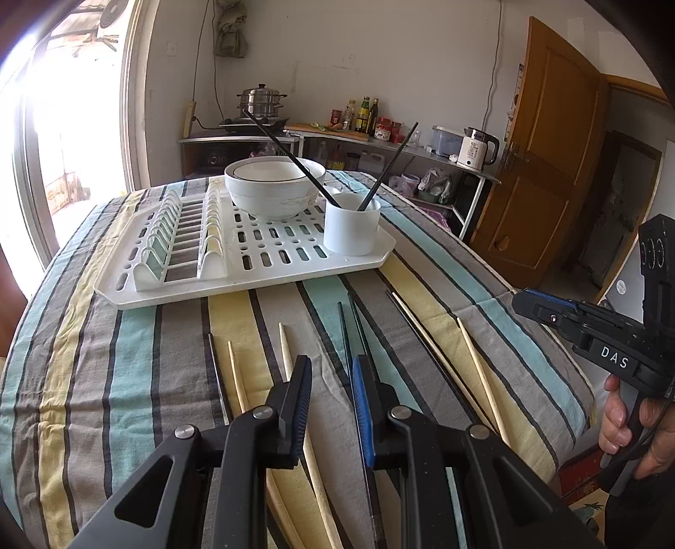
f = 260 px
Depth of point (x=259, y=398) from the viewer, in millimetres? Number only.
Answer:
180
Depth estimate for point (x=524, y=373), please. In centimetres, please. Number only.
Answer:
22.7
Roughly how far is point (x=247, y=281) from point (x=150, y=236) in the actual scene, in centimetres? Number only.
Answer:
15.0
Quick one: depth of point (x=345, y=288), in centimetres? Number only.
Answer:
28.9
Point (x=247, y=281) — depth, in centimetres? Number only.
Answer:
25.8
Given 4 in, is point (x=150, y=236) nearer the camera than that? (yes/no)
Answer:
no
